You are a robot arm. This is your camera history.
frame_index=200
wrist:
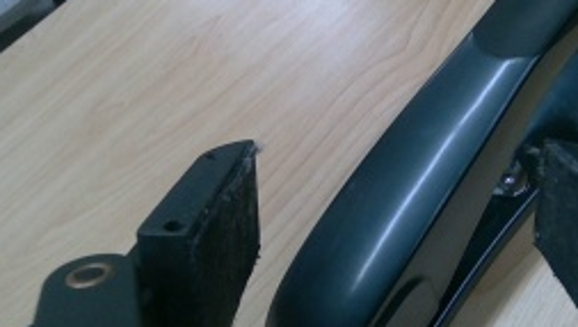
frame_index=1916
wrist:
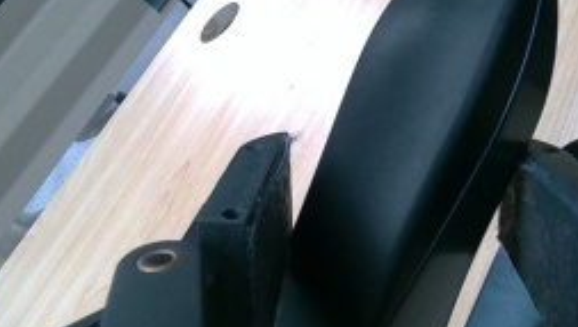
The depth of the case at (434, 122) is 7.8 cm.
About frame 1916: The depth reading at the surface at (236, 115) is 36.5 cm.
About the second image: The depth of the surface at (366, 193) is 8.5 cm.
